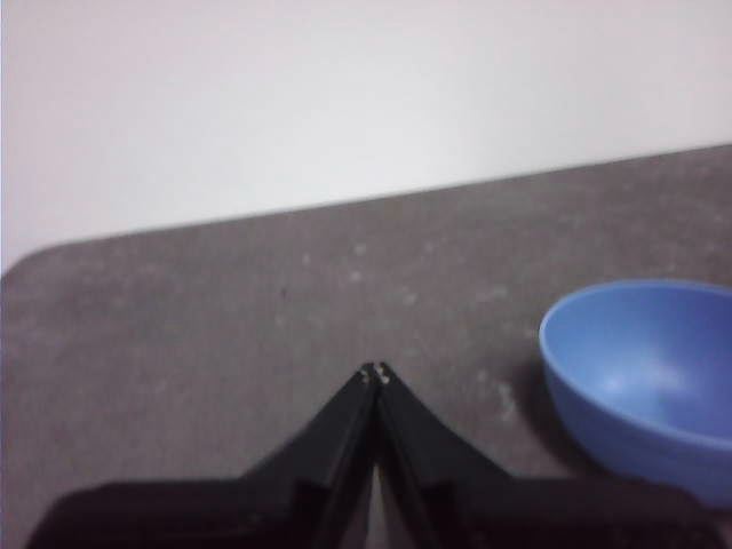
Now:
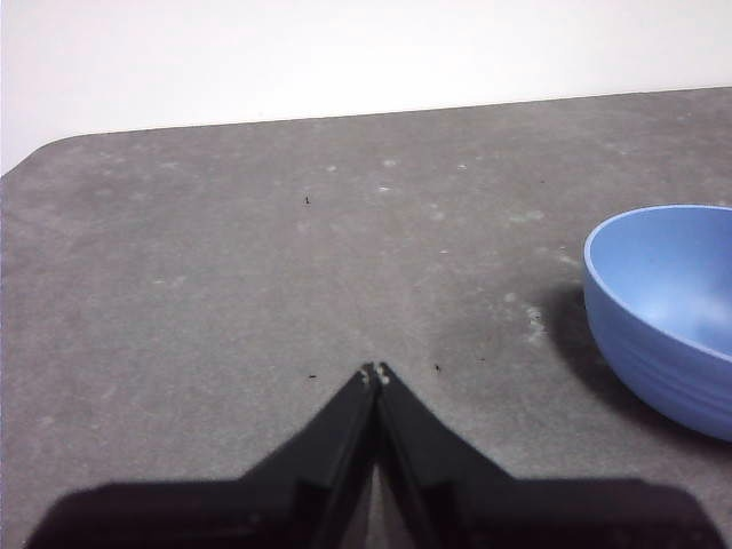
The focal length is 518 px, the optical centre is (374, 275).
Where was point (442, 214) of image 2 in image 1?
[413, 297]
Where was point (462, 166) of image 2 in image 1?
[429, 248]
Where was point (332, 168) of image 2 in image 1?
[306, 259]
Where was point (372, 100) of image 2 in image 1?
[340, 189]
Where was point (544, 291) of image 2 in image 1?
[514, 366]
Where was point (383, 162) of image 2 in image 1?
[355, 249]
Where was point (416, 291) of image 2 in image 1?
hidden
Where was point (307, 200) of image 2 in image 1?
[283, 293]
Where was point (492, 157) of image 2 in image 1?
[456, 237]
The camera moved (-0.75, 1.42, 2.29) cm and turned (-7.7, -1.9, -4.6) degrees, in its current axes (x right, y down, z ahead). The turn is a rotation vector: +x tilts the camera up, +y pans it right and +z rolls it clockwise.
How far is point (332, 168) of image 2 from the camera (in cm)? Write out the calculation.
Match in image 1: (306, 259)
Lens distortion: small
With the camera's turn undone = (306, 259) rotated by (7.7, 1.9, 4.6) degrees = (327, 184)
Disparity in y = 184 - 168 = 16 px
Pixels from centre = 184 - 275 = -91 px
Depth = (focal length * move down - pixels from centre * move ahead) / disparity = (518 * 1.42 - (-91) * 2.29) / 16 = (735.56 - (-208.39)) / 16 = 943.95 / 16 = 59.0 cm
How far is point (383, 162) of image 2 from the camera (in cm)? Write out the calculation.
Match in image 1: (355, 249)
Lens distortion: small
With the camera's turn undone = (355, 249) rotated by (7.7, 1.9, 4.6) degrees = (377, 178)
Disparity in y = 178 - 162 = 16 px
Pixels from centre = 178 - 275 = -97 px
Depth = (focal length * move down - pixels from centre * move ahead) / disparity = (518 * 1.42 - (-97) * 2.29) / 16 = (735.56 - (-222.13)) / 16 = 957.69 / 16 = 59.9 cm
